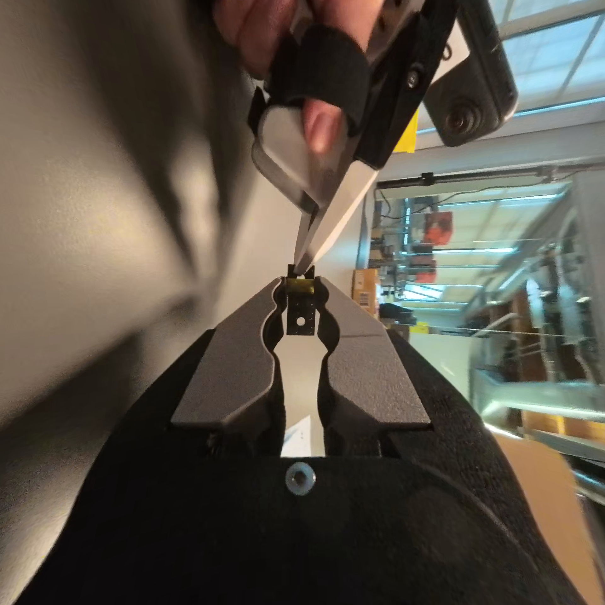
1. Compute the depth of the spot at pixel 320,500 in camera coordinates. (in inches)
about 1.9 in
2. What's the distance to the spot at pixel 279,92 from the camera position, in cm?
about 11.4 cm
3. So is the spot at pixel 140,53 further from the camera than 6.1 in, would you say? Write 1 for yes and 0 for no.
0
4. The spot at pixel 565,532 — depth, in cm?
about 37.5 cm
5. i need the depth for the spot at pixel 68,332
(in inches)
about 3.2 in
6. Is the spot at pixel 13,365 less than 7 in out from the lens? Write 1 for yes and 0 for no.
1
